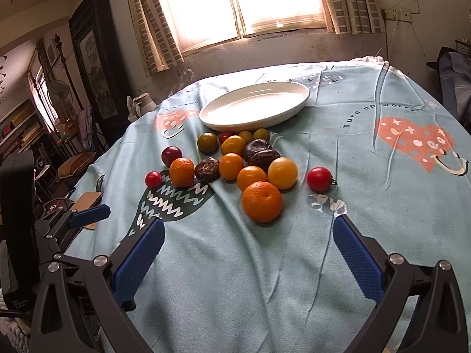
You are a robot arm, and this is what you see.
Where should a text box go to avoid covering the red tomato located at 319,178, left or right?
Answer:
left
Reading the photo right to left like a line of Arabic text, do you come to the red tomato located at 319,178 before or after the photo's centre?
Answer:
before
